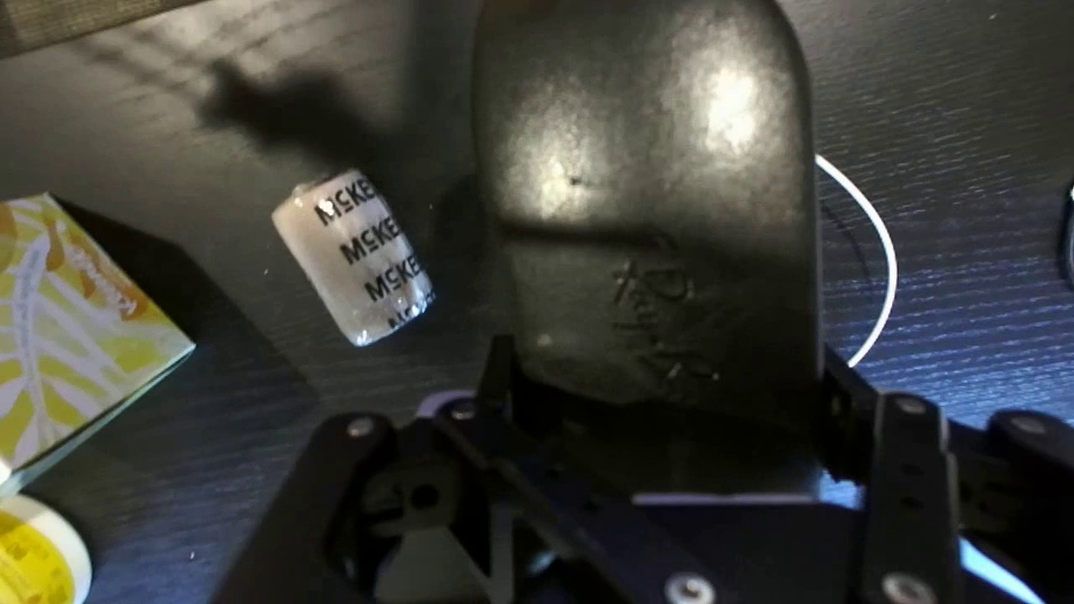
Query: Guess the length of the roll.
1: 38 millimeters 2: 166 millimeters 3: 79 millimeters 4: 18 millimeters
Result: 3
Query: Find the real distance, not the image one, between the roll seen at (x=357, y=255) and the computer mouse seen at (x=651, y=201).
1: 404 millimeters 2: 195 millimeters
Result: 2
Query: the roll how wide
1: 50 millimeters 2: 106 millimeters
Result: 1
Query: which is nearer, the computer mouse or the yellow-green patterned box
1: the yellow-green patterned box 2: the computer mouse
Result: 2
Query: Camera distance of the roll?
1: 182 millimeters 2: 462 millimeters 3: 290 millimeters
Result: 3
